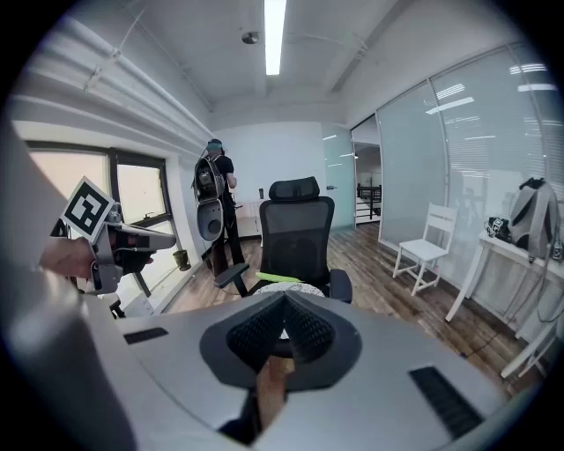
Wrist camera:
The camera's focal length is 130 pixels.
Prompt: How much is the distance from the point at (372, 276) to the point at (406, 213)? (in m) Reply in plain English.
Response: Roughly 1.05 m in a straight line.

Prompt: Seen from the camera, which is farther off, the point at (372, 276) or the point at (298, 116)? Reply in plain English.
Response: The point at (298, 116), by depth.

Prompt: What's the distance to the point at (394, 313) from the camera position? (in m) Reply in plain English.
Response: The point at (394, 313) sits about 0.81 m away.

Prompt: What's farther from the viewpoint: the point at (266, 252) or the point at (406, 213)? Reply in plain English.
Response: I think the point at (406, 213).

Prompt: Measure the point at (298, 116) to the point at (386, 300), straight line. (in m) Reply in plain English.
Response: 3.38 m or so.

